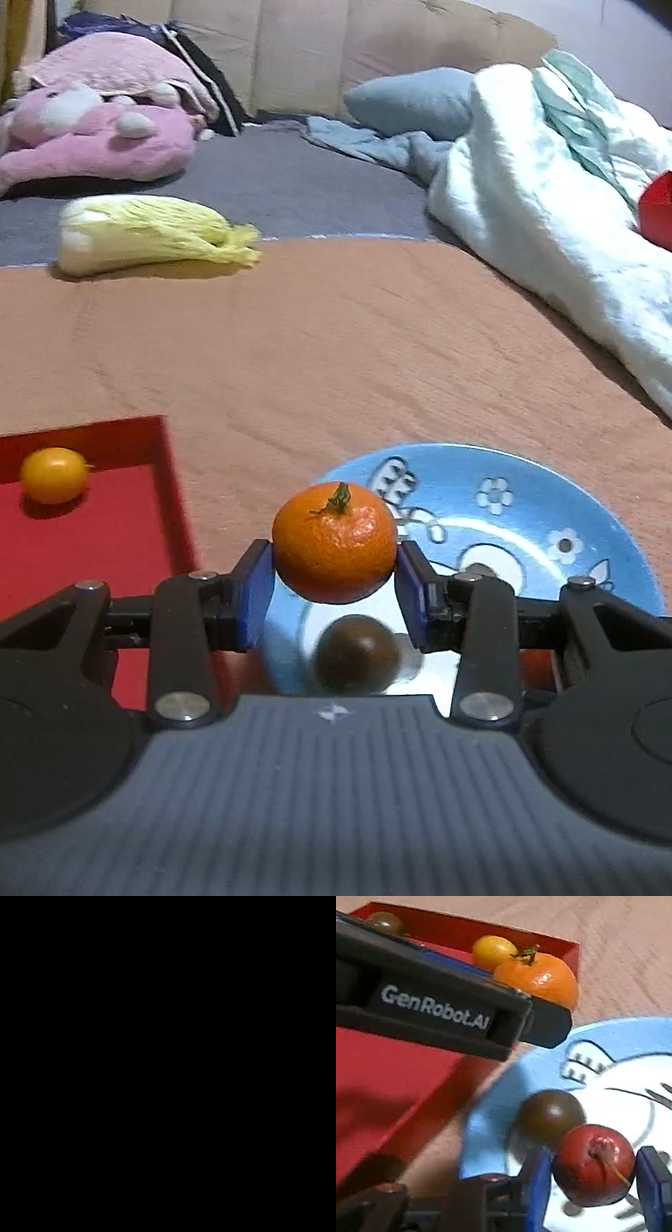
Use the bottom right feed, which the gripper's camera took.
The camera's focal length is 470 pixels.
Relative to the camera, is the stem at (x=595, y=1151) nearer than the dark tomato at (x=552, y=1117)?
Answer:
yes
Along the viewing direction, how far away is the spot at pixel (x=372, y=1170)? Tell me briefly.
Answer:
Roughly 22.9 centimetres from the viewpoint.
Any idea how far the stem at (x=595, y=1151) is from the spot at pixel (x=645, y=939)? Tell me briefly.
Answer:
They're about 32.4 centimetres apart.
Depth reading at the mandarin at (x=538, y=979)? Tell me briefly.
Answer:
The mandarin at (x=538, y=979) sits about 20.0 centimetres away.
Find the distance between the spot at pixel (x=542, y=1060) and the camera. Tell me briefly.
Answer:
Depth: 27.9 centimetres.
If you measured from the camera, how much farther would the spot at pixel (x=381, y=1099) be than the spot at pixel (x=577, y=1108)? Tell me briefly.
Answer:
Roughly 4.8 centimetres farther from the camera.
how far away is the spot at pixel (x=422, y=1013) from the camera in this shot
Tell me briefly.
Answer:
It's 11.3 centimetres away.
